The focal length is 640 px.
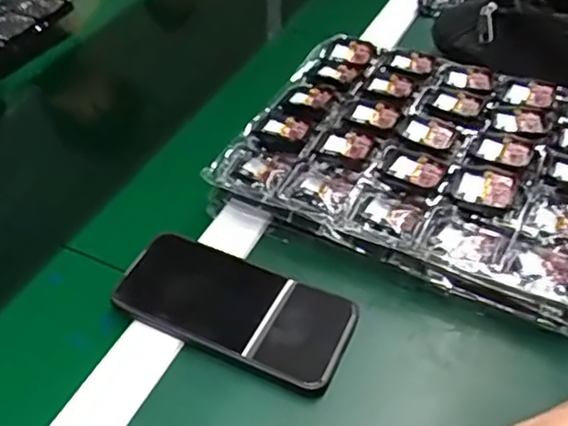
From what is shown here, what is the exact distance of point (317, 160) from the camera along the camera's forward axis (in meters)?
0.513

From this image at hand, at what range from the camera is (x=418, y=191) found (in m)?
0.486

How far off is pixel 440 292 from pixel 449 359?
51 millimetres

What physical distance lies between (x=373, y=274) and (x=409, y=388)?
89 millimetres

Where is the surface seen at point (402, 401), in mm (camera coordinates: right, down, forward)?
(75, 121, 421)

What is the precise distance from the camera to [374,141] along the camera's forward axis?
52.1 centimetres

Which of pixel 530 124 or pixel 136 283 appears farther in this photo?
pixel 530 124

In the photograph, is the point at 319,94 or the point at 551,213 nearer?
the point at 551,213

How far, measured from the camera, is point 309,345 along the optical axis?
1.356 ft

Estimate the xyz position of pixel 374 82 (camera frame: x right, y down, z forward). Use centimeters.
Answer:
(8.0, -11.8, 58.5)

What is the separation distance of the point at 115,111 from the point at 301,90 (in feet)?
4.636

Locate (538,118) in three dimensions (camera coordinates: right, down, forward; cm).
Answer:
(20.7, -7.7, 54.7)

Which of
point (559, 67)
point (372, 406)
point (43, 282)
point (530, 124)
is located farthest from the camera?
point (559, 67)

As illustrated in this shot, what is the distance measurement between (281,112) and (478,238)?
0.197 m

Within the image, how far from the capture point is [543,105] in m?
0.564

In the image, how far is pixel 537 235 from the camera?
46.3 centimetres

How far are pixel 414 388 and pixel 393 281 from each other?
0.081 m

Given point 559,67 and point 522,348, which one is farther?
point 559,67

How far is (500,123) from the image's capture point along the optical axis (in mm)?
543

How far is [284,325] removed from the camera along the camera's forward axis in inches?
16.81

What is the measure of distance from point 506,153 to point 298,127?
16.3 centimetres

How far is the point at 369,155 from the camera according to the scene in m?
0.511

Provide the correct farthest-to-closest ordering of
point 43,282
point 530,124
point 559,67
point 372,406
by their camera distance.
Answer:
point 559,67
point 530,124
point 43,282
point 372,406
